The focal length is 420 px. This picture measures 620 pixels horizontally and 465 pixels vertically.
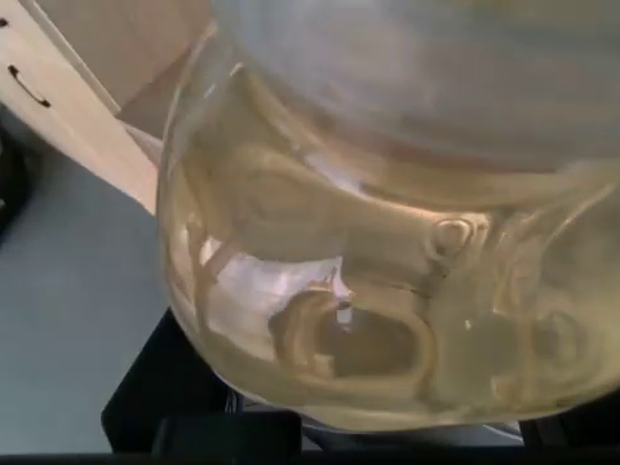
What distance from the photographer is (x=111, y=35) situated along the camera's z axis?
809 millimetres

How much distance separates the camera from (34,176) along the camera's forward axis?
2.005 metres

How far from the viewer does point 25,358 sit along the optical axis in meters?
1.469

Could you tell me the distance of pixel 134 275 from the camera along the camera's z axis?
1.517 metres

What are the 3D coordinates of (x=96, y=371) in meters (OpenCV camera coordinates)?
(-0.678, 0.442, 1.359)

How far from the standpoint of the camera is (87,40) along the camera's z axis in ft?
2.569

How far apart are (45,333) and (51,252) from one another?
360mm

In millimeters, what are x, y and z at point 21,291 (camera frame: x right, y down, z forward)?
(-1102, 225, 1641)

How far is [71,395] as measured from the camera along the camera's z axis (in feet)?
4.385

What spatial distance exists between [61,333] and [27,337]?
143 mm

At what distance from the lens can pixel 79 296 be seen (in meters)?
1.538

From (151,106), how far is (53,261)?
109.4 cm

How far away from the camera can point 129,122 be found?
88.1 cm

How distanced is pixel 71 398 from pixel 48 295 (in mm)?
442

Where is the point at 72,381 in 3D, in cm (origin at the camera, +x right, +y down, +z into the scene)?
(-75.3, 47.6, 136.3)

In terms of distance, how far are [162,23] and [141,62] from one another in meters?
0.089

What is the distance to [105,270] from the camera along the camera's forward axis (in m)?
1.568

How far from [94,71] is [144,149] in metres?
0.170
